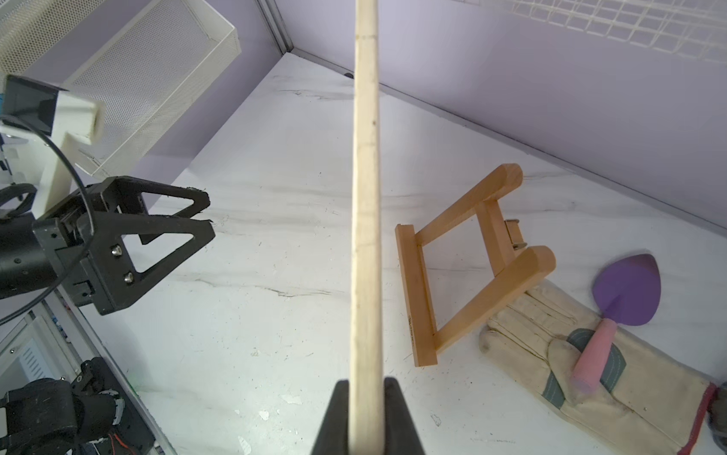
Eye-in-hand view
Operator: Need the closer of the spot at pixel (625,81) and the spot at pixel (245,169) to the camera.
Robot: I'd say the spot at pixel (625,81).
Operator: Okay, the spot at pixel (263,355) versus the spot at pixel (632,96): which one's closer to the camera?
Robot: The closer one is the spot at pixel (632,96).
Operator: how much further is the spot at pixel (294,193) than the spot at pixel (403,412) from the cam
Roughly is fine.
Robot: Estimated 50 centimeters.
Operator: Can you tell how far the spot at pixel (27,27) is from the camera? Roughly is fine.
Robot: Approximately 33 centimeters.
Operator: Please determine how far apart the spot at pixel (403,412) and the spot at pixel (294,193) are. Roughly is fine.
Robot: Looks like 54 centimeters.
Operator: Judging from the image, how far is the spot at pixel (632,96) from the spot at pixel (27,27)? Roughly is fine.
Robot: The distance is about 74 centimeters.
